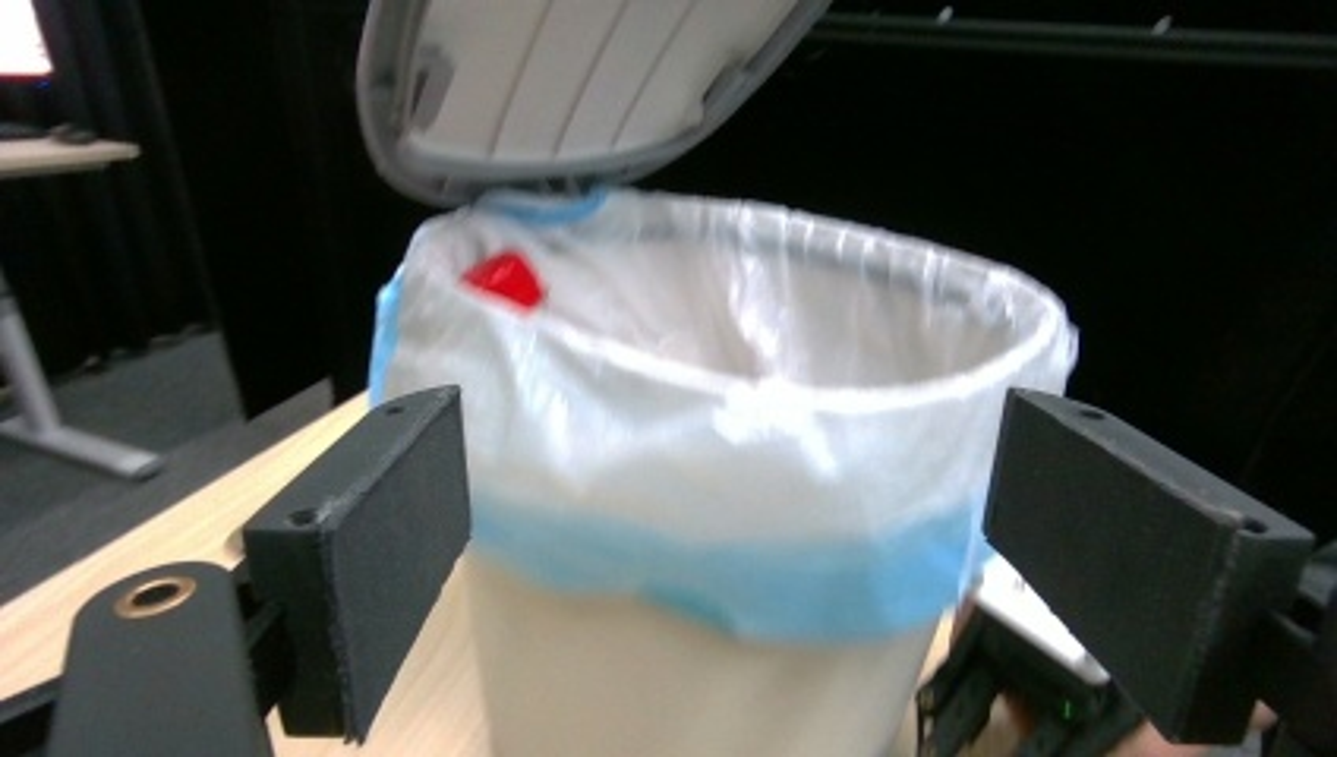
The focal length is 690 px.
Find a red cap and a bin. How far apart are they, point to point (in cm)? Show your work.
Red cap: at (506, 282), depth ≈ 27.3 cm
Bin: at (695, 663), depth ≈ 19.7 cm
Offset across the image ≈ 14.1 cm
Depth offset = 27.3 − 19.7 = 7.6 cm
Distance = √(offset across the image² + depth offset²) = √(14.1² + 7.6²) = 16.0 cm
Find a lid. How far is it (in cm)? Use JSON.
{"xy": [569, 80], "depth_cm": 25.9}
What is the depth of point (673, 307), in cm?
32.9
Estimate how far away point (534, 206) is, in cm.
28.8
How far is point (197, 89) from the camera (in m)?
1.247
